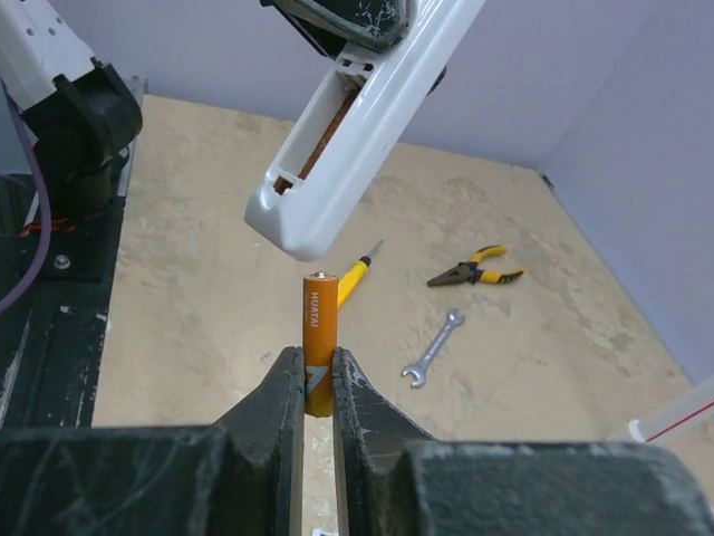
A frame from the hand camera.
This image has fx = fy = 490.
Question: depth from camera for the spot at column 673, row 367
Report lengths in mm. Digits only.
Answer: 659

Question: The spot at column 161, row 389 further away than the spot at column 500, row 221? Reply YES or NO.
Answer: NO

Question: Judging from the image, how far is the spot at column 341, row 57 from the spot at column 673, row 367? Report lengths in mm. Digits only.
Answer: 663

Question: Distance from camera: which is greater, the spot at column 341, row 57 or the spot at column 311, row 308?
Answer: spot at column 341, row 57

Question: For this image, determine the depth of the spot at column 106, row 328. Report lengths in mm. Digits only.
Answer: 407

